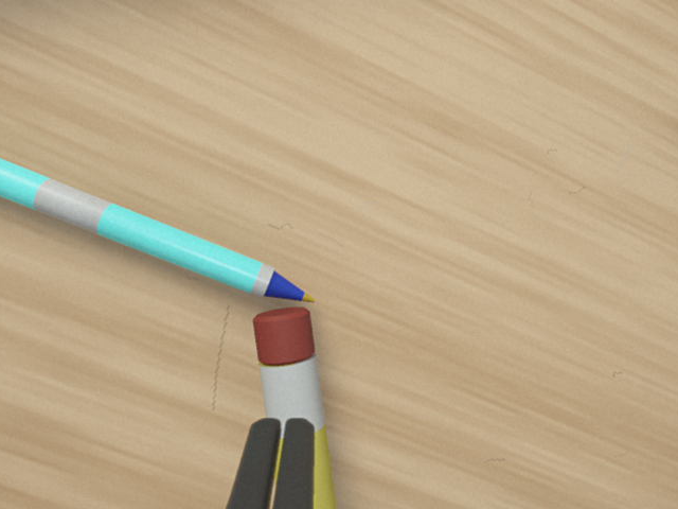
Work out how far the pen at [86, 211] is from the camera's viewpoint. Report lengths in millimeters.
roughly 114 millimeters
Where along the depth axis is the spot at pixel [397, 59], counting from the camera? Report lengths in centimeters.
roughly 13.3 centimeters
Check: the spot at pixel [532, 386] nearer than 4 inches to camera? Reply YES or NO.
NO
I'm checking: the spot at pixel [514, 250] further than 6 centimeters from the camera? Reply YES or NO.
YES
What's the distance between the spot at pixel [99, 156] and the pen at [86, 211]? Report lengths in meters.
roughly 0.017 meters
